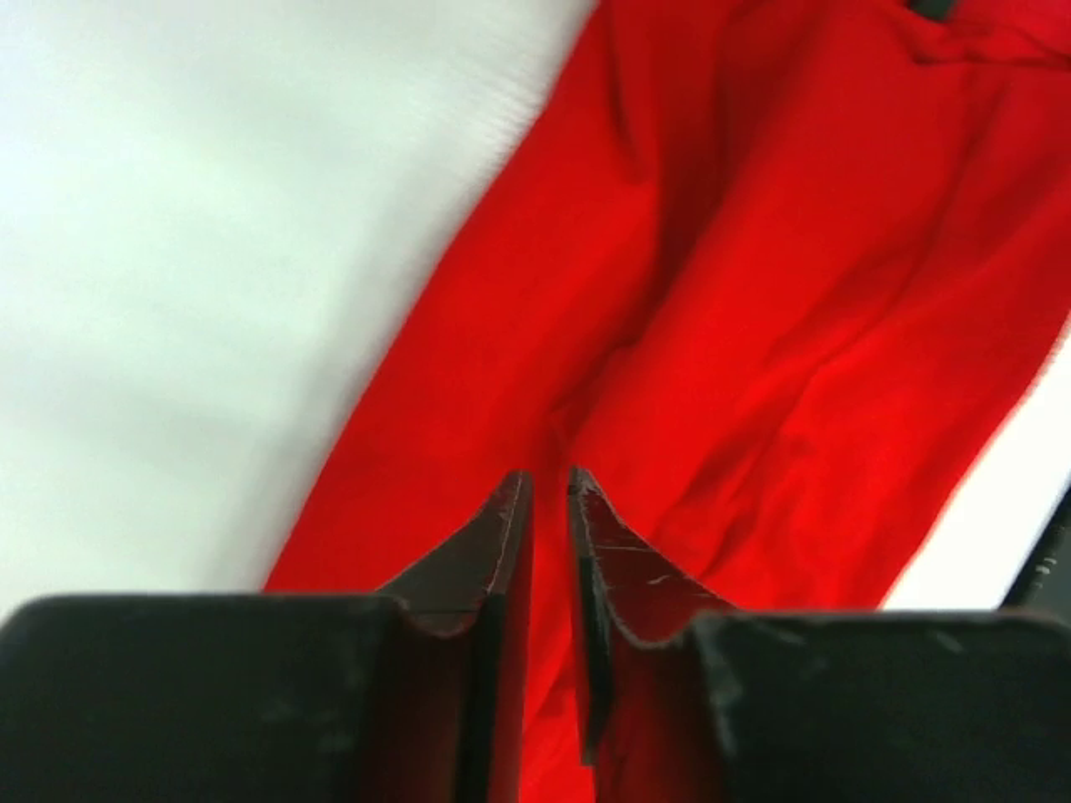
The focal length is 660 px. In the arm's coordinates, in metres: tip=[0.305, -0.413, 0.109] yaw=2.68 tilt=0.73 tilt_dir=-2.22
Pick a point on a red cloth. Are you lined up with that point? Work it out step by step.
Red cloth: pixel (757, 285)
Where the gripper would land, going straight down: (512, 422)
Offset right in the image ≈ 0.089 m
Offset up in the image ≈ 0.048 m
Image right, in the arm's axes = (cos(yaw), sin(yaw)) = (cos(2.68), sin(2.68)) = (-0.895, 0.445)
Image up, in the arm's axes = (-sin(yaw), cos(yaw)) = (-0.445, -0.895)
Move = offset right × image right + offset up × image up = 0.089 × (-0.895, 0.445) + 0.048 × (-0.445, -0.895) = (-0.101, -0.003) m
New position = tip + move = (0.305, -0.413) + (-0.101, -0.003) = (0.204, -0.416) m
Length of the move = √((-0.101)² + (-0.003)²) = 0.101 m
Lined up (within 0.02 m)? 0.101 ≥ 0.02, so no
